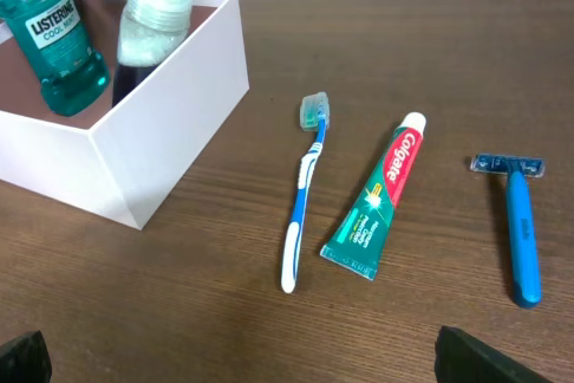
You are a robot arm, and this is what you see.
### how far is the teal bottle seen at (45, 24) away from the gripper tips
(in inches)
13.7

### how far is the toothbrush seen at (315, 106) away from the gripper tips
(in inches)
10.7

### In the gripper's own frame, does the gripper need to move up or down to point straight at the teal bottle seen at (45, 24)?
up

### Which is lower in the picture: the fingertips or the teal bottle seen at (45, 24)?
the fingertips

